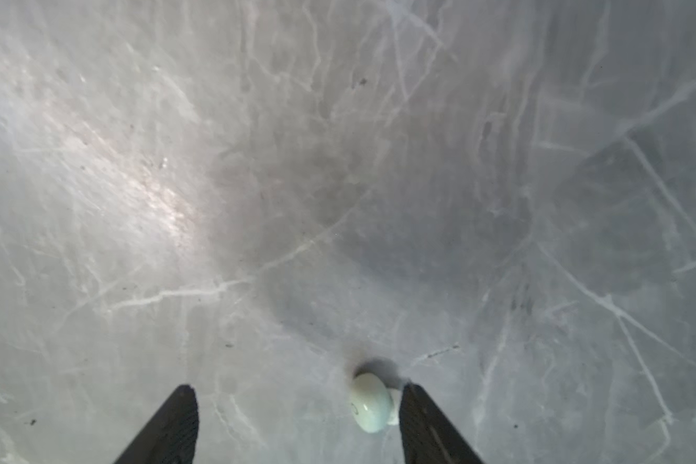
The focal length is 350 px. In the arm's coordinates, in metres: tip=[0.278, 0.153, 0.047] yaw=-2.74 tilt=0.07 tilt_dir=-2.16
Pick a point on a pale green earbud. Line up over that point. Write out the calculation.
Pale green earbud: pixel (371, 403)
Going straight down, the gripper lands at: (288, 309)
Offset right in the image: about 0.032 m
Offset up in the image: about -0.038 m
Image right, in the arm's axes = (cos(yaw), sin(yaw)) = (cos(-2.74), sin(-2.74)) = (-0.920, -0.391)
Image up, in the arm's axes = (-sin(yaw), cos(yaw)) = (0.391, -0.920)
Move = offset right * image right + offset up * image up = 0.032 * (-0.920, -0.391) + (-0.038) * (0.391, -0.920) = (-0.044, 0.022) m
Target = tip + move = (0.278, 0.153) + (-0.044, 0.022) = (0.234, 0.175) m
Length of the move = sqrt((-0.044)^2 + 0.022^2) = 0.049 m
Lined up already (within 0.02 m)? 0.049 >= 0.02, so no
